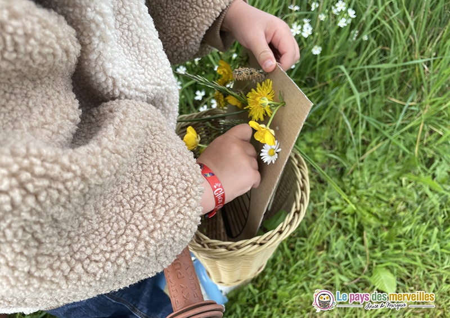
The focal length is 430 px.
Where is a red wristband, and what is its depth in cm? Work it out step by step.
Pixel: (215, 188)
Endpoints: (205, 165), (219, 209)
Size in pixels = √((219 - 205)² + (209 - 165)²) = 46 px
Actual size ≈ 4.3 cm
Depth = focal length · actual size / size in pixels = 430 · 4.3 / 46 = 40.2 cm
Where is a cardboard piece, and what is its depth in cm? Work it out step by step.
Pixel: (287, 136)
Endpoints: (236, 241), (295, 85)
Size in pixels = √((295 - 236)² + (241 - 85)²) = 167 px
Actual size ≈ 17.4 cm
Depth = focal length · actual size / size in pixels = 430 · 17.4 / 167 = 44.8 cm
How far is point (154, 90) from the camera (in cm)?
37.4
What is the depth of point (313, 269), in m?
0.611
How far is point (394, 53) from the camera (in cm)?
63.4
